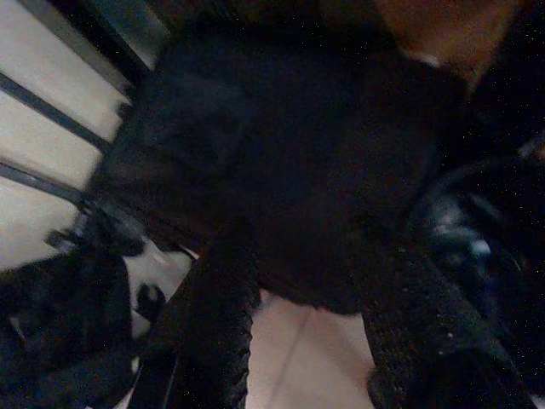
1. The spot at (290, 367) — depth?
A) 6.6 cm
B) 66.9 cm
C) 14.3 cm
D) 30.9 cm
B) 66.9 cm
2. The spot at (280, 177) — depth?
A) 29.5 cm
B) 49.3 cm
B) 49.3 cm
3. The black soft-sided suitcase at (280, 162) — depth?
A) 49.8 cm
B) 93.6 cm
A) 49.8 cm
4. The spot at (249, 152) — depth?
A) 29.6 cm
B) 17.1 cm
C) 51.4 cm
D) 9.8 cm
C) 51.4 cm
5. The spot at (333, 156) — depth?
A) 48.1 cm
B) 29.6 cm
A) 48.1 cm
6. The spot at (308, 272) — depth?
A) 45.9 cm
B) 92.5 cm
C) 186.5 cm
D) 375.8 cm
A) 45.9 cm
